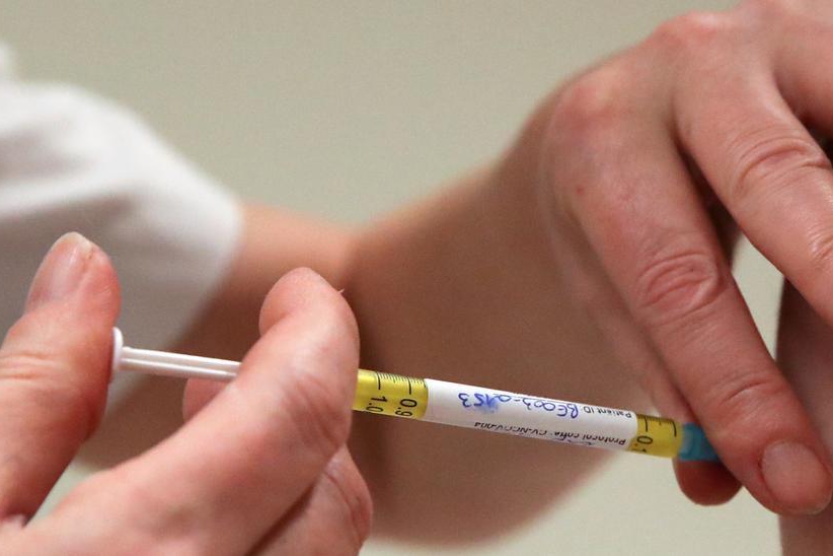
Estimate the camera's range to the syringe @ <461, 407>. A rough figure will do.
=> 258mm
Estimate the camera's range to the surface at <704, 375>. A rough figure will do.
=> 278mm
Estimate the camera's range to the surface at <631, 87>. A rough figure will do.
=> 307mm
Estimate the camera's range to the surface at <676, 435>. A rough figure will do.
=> 281mm
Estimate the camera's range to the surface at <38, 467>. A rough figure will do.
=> 215mm
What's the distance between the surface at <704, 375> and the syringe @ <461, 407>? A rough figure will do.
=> 47mm
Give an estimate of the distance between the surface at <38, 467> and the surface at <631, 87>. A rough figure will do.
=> 143mm
